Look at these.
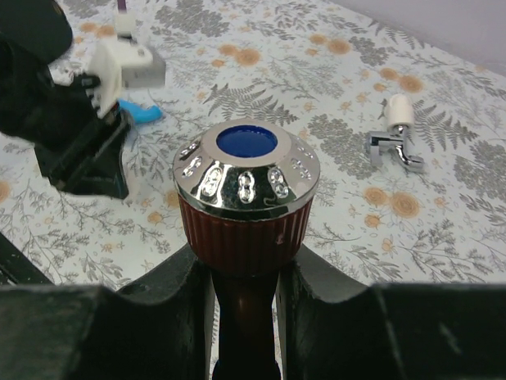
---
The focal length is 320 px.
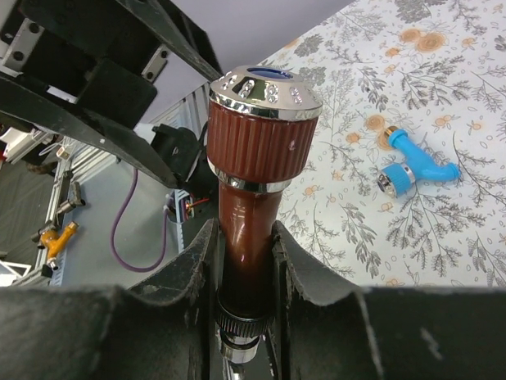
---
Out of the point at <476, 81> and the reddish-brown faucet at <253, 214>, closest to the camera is the reddish-brown faucet at <253, 214>.
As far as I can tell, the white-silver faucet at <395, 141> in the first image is 19 in from the camera.
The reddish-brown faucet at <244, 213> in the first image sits 3 in from the camera.
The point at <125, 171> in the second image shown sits 31 in from the camera.
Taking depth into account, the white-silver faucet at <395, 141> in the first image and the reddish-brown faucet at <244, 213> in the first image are 18 in apart.
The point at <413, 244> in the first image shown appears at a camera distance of 17 in.
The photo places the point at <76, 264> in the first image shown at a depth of 16 in.
